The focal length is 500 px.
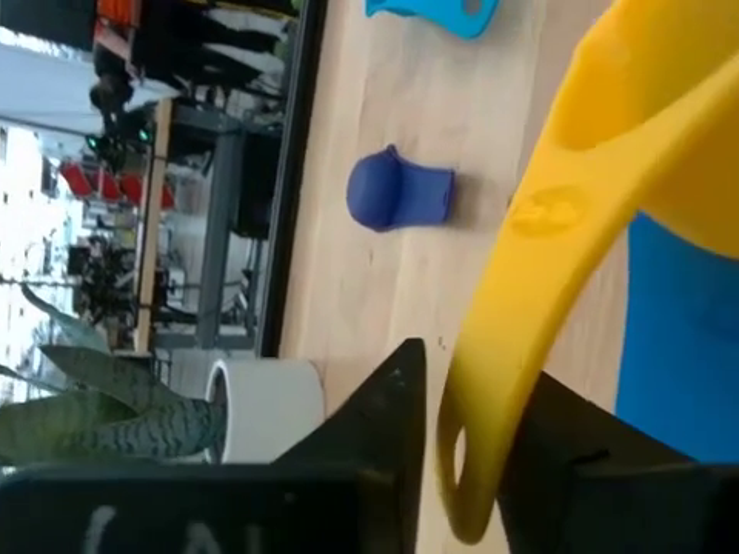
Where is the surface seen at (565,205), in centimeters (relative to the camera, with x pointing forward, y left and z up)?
(7.1, -2.9, 1.1)

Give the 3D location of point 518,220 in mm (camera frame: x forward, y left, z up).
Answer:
(80, -24, 9)

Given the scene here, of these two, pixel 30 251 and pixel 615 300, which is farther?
pixel 30 251

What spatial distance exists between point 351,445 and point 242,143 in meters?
2.710

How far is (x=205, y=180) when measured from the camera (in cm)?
279.9

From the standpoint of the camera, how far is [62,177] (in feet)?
9.769

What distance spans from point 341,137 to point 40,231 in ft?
10.594

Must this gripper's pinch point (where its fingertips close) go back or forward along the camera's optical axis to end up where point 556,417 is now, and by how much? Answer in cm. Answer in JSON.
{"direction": "back", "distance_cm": 4.0}

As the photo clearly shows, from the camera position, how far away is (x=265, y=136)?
2610 mm

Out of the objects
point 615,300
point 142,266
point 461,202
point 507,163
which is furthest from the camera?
point 142,266

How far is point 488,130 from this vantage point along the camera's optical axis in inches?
9.79

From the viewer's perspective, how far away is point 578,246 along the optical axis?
0.211ft

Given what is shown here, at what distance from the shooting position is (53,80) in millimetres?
2807

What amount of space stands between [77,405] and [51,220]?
320.1cm

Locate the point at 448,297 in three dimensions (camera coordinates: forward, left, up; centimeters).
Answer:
(26.5, -4.3, -1.1)

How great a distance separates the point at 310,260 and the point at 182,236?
2.668 meters

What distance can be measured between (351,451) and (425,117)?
0.890ft

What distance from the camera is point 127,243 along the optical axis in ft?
10.338

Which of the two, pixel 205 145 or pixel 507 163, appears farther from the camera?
pixel 205 145

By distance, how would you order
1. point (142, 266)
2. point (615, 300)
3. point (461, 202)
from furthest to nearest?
point (142, 266) → point (461, 202) → point (615, 300)

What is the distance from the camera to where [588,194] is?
0.068m

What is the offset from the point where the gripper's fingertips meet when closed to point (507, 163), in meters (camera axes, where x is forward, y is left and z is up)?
(0.125, -0.048, 0.074)

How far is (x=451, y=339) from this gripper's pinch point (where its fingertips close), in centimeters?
15.3

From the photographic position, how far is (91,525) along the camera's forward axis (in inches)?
1.49

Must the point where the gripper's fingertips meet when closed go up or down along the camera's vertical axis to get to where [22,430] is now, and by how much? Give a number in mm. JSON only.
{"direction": "down", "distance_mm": 69}
